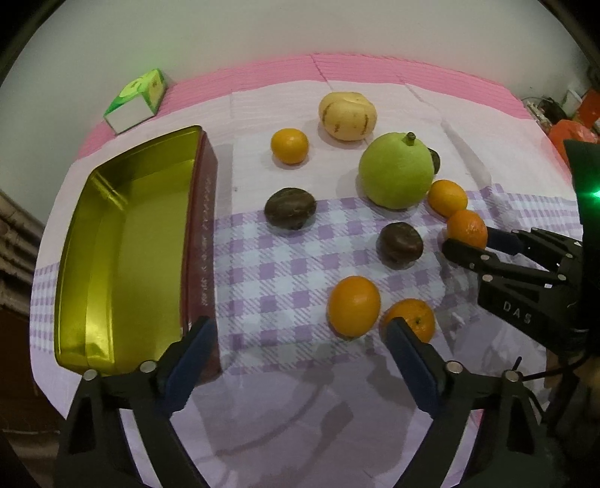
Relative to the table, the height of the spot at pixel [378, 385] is 0.0 in.
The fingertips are 1.5 in off the table.
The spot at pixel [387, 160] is 2.0 in above the table.
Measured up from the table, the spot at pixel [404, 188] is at 1.5 in.
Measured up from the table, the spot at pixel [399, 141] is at 2.4 in.
